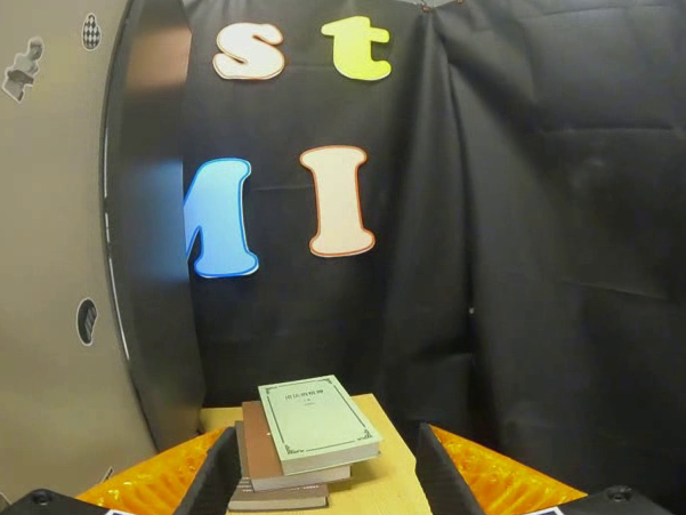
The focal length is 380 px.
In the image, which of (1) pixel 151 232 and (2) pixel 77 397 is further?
(1) pixel 151 232

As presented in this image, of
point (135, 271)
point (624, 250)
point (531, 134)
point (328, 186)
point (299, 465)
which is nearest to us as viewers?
point (135, 271)

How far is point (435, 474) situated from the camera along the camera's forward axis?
0.106 meters

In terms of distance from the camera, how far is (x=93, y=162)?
27.3cm

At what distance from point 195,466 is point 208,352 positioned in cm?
75.3

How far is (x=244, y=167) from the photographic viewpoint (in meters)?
0.799

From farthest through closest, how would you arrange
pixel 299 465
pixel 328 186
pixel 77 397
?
pixel 328 186, pixel 299 465, pixel 77 397

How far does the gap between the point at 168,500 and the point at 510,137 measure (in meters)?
0.920

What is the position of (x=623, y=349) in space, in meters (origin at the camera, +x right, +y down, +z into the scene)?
(0.560, 0.192, 0.538)

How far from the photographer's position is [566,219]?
2.165 ft

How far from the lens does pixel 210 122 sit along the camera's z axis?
2.555 feet

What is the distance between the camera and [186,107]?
2.479ft

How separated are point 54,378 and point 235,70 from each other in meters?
0.891

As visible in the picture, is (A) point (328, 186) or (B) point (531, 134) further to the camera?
(A) point (328, 186)

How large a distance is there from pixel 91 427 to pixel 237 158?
2.370 ft

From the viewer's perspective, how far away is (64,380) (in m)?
0.206

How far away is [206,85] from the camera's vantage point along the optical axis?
2.525ft

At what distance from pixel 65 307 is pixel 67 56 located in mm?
247

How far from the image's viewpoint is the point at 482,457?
10.3cm

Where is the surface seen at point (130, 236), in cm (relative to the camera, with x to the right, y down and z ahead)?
(-22.7, -2.9, 34.3)

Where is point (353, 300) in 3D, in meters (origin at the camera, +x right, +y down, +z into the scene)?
(0.027, 0.125, 0.915)

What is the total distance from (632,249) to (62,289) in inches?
33.26

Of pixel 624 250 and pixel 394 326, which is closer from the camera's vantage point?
pixel 624 250
